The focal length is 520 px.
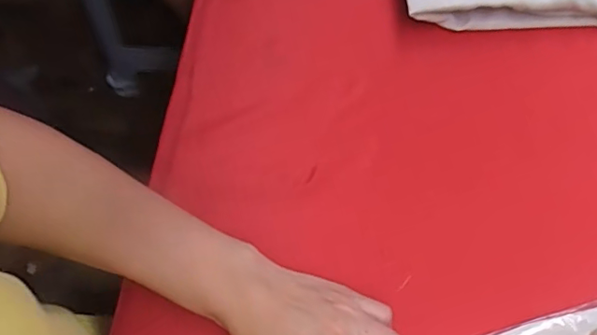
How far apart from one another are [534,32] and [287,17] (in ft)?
0.785

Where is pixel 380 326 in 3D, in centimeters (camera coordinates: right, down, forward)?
(5.7, 10.7, 35.9)

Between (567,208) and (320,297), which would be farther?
(567,208)

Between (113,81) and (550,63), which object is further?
(113,81)

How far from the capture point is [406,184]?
17.15 inches

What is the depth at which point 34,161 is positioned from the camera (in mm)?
364

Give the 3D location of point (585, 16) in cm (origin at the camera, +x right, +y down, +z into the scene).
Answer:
(27.5, -14.5, 46.2)

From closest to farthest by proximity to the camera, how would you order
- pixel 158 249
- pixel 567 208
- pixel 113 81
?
1. pixel 158 249
2. pixel 567 208
3. pixel 113 81

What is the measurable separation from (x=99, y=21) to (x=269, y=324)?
1.117 metres

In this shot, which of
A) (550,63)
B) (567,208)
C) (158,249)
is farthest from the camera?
(550,63)

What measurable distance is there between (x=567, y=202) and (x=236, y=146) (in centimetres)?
28.1

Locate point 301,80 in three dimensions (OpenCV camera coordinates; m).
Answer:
(0.004, -0.079, 0.476)

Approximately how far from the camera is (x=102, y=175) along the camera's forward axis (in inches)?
14.77

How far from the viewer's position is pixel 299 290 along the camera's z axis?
36.7cm

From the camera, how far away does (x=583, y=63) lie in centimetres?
45.7

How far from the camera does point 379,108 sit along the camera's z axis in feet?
1.487

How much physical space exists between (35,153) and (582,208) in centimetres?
40.6

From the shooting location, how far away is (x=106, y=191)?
14.51 inches

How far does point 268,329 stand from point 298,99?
0.665ft

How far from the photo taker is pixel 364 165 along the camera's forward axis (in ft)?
1.451

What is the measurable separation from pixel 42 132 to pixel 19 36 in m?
1.341

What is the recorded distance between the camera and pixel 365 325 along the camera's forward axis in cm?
35.7
